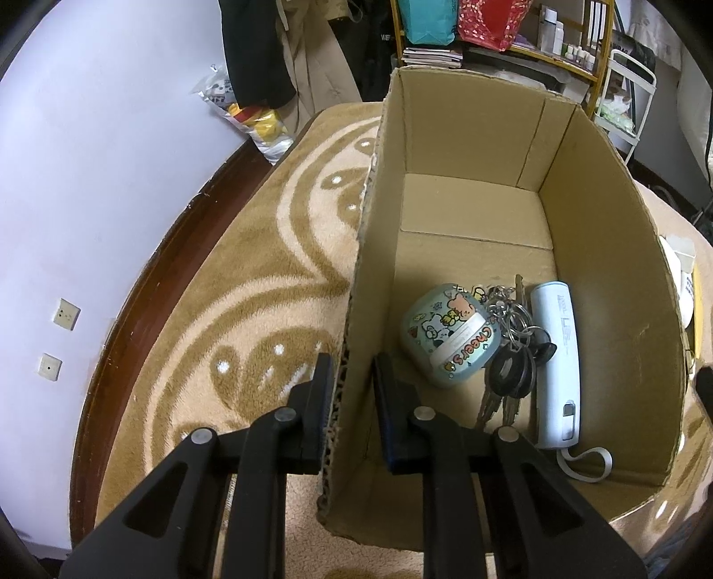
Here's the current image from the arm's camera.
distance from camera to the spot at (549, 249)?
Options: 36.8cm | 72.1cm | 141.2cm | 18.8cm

18.8cm

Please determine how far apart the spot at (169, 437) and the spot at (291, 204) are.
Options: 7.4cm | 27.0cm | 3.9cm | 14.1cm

27.0cm

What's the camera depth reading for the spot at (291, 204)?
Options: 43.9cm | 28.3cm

28.3cm

